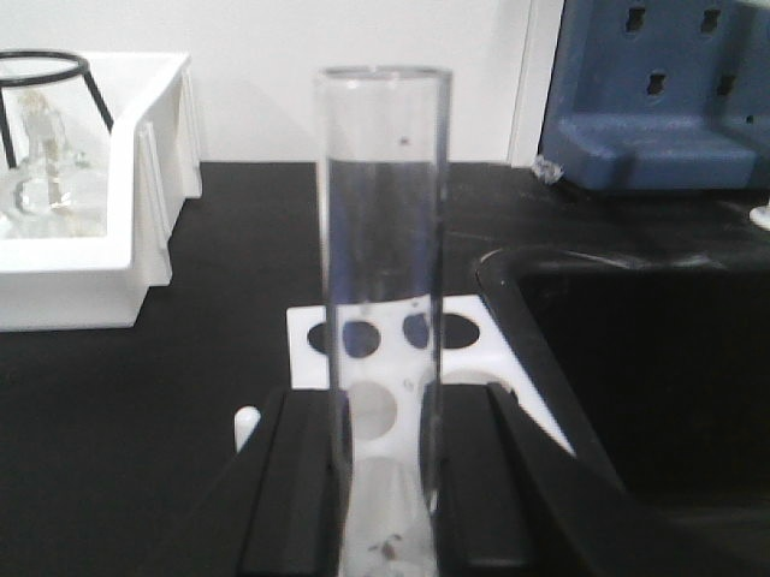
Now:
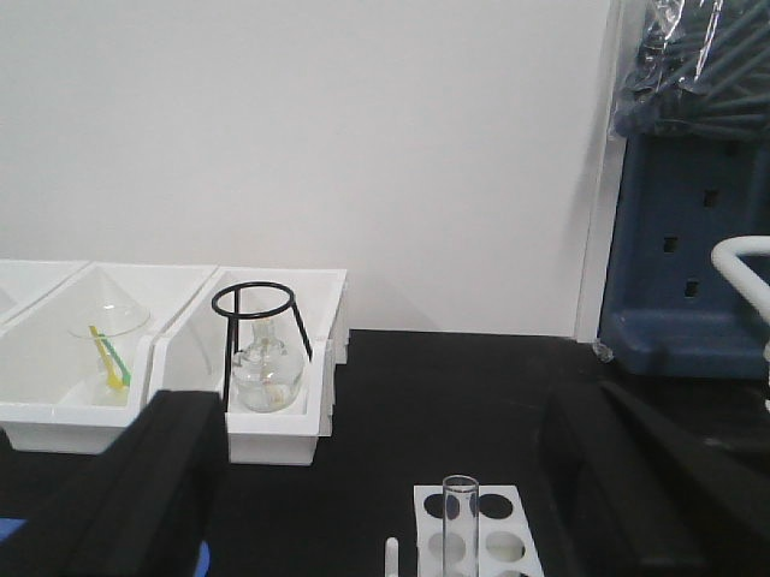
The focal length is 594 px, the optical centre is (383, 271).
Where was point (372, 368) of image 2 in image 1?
[239, 203]
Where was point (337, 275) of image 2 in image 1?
[172, 59]
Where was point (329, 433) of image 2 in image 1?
[165, 280]
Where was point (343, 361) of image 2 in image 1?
[195, 195]
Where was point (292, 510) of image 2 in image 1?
[94, 391]
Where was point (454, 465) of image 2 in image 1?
hidden
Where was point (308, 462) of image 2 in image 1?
[129, 321]
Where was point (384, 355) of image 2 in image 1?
[257, 188]
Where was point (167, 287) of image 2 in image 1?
out of view
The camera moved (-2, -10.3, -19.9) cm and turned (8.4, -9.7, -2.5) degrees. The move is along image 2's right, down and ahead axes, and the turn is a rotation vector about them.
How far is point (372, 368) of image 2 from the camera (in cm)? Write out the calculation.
Match in image 1: (239, 203)
Lens distortion: small
Without the rotation = (239, 203) rotated by (-8.4, 9.7, 2.5) degrees = (344, 287)
Disparity in y = 287 − 368 = -81 px
Pixels from centre = 287 − 271 = 16 px
Depth = (focal length × move down − pixels from centre × move ahead) / disparity = (594 × (-10.3) − 16 × (-19.9)) / (-81) = (-6118.2 − (-318.4)) / (-81) = -5799.8 / (-81) = 71.6 cm
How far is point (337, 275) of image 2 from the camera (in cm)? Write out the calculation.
Match in image 1: (172, 59)
Lens distortion: small
Without the rotation = (172, 59) rotated by (-8.4, 9.7, 2.5) degrees = (293, 154)
Disparity in y = 154 − 275 = -121 px
Pixels from centre = 154 − 271 = -117 px
Depth = (focal length × move down − pixels from centre × move ahead) / disparity = (594 × (-10.3) − (-117) × (-19.9)) / (-121) = (-6118.2 − 2328.3) / (-121) = -8446.5 / (-121) = 69.8 cm
